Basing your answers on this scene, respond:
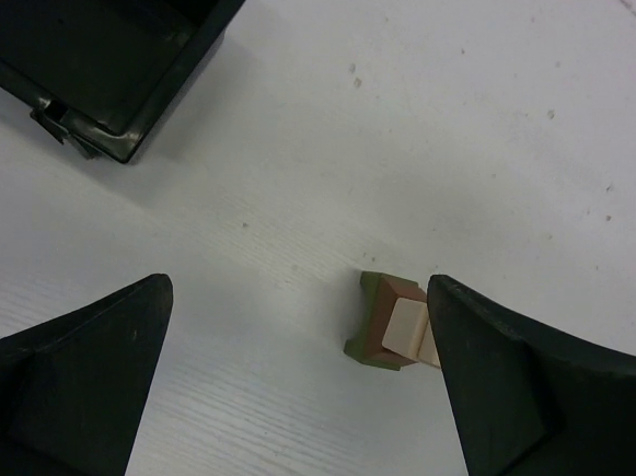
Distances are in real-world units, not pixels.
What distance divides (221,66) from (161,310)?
0.193 meters

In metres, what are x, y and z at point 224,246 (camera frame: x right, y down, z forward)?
(-0.060, 0.006, 0.275)

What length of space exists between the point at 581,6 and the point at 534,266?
0.241m

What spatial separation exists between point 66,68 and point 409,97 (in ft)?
0.752

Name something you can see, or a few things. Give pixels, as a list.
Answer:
- black tray (181, 89)

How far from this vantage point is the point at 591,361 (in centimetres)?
7.1

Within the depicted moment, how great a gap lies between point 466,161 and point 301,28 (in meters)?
0.160

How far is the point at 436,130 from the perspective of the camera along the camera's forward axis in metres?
0.327

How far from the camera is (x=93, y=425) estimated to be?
0.100m

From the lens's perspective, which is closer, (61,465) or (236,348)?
(61,465)

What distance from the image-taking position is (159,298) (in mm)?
139

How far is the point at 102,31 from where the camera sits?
0.254 metres

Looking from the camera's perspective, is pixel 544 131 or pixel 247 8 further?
pixel 544 131

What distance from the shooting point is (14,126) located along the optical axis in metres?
0.239

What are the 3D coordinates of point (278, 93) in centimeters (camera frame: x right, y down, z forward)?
(-2.7, -9.8, 28.8)

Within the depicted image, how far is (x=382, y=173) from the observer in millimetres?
311

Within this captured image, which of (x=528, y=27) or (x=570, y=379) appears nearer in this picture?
(x=570, y=379)

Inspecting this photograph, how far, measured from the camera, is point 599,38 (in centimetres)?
38.4
